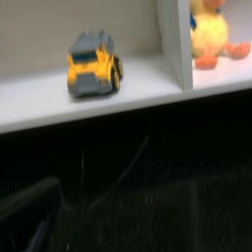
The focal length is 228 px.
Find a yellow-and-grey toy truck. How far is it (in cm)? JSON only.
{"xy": [94, 62], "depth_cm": 28.0}
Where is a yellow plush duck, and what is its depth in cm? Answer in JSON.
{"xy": [211, 35], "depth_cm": 33.2}
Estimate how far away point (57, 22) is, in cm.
39.2
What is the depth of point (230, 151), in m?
0.32
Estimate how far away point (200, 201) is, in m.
0.26
